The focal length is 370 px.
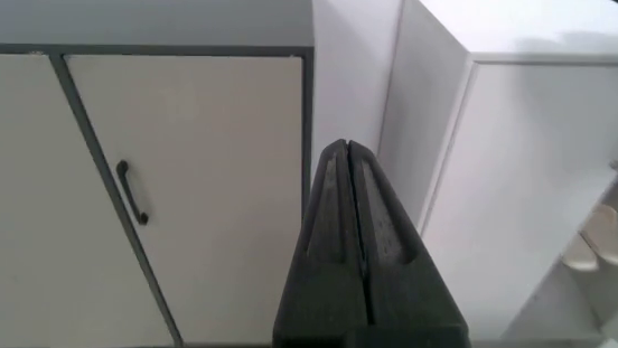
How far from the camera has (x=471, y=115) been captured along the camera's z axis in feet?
1.30

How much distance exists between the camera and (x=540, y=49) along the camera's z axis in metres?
0.36

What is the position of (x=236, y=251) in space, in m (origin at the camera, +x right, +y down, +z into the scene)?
(-0.108, 0.114, 0.555)

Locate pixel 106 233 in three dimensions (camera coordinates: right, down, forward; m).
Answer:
(-0.284, 0.083, 0.526)

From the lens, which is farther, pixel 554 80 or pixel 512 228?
pixel 512 228

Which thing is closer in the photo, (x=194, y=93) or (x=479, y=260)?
(x=194, y=93)

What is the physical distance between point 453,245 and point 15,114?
578 mm

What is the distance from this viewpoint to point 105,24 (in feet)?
1.30

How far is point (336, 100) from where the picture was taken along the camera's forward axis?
70.0 centimetres

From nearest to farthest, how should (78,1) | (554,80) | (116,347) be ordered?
(554,80)
(78,1)
(116,347)

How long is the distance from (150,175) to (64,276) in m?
0.29

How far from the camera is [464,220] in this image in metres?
0.52

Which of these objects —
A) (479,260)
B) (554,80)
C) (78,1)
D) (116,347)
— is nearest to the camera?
(554,80)

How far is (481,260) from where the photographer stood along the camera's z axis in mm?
582

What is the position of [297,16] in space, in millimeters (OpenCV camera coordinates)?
(-15, -182, 426)

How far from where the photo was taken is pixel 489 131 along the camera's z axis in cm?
41.4

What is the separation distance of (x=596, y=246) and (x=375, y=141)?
0.46 m

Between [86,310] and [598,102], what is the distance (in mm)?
823

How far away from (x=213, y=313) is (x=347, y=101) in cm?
46.3

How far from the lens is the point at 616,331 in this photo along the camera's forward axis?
760 millimetres

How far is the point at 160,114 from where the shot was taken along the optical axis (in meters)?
0.40

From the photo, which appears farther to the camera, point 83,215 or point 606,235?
point 606,235

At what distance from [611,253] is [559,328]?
0.766ft
